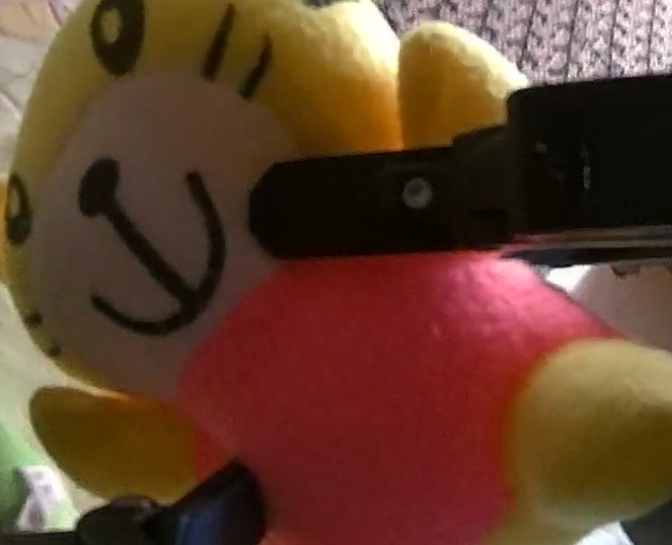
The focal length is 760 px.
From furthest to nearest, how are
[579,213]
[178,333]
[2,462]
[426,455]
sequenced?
[2,462], [178,333], [426,455], [579,213]

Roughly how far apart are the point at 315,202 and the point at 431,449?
0.04 metres

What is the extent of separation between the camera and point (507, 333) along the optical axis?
11.0 centimetres

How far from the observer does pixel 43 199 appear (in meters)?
0.14

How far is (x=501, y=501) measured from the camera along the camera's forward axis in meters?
0.11

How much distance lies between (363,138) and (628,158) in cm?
5.2

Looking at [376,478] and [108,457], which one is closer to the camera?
[376,478]

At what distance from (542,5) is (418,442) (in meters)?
0.72

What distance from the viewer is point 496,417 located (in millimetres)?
107

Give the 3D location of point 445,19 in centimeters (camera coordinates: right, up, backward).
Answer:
(9.7, 23.5, -66.6)

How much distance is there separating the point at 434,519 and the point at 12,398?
0.18 meters

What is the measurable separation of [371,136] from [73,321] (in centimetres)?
7.1

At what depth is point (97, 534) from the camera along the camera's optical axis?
91 millimetres

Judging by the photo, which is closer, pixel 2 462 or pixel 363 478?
pixel 363 478

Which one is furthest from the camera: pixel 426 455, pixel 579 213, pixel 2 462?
pixel 2 462

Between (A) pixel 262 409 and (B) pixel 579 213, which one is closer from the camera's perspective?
(B) pixel 579 213

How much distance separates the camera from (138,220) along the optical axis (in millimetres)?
134

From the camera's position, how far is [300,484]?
120mm

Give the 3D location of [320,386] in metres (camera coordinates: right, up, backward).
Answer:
(-0.003, -0.018, -0.118)

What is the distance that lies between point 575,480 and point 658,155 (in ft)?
0.16

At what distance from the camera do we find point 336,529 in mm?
118

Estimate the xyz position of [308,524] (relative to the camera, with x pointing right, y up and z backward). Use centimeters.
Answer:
(-0.5, -4.2, -12.0)

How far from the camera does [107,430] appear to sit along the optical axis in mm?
149
